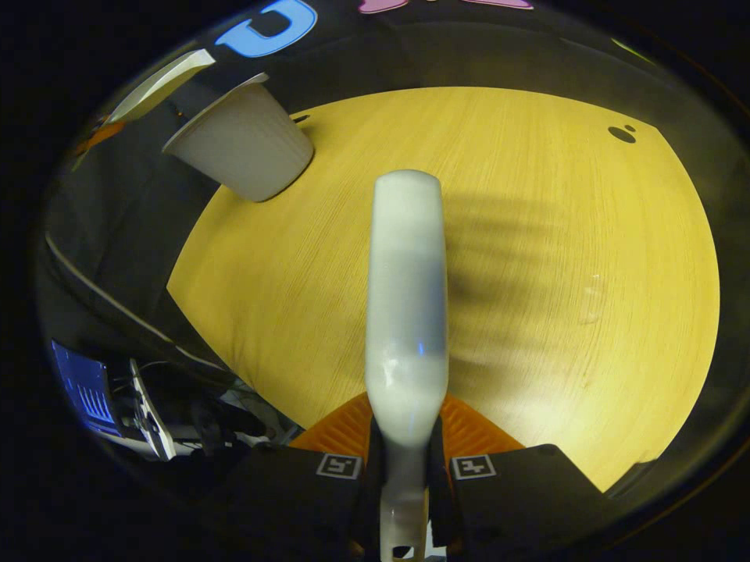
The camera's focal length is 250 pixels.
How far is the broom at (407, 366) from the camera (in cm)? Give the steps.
Physical size: about 3.5 cm
Endpoints: (365, 366), (448, 366)
Apparent size = 448 - 365 = 83 px
Distance = focal length * physical size / apparent size = 250 * 3.5 / 83 = 10.5 cm
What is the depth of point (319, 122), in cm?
45.4
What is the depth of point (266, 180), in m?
0.347
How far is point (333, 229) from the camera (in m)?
0.314
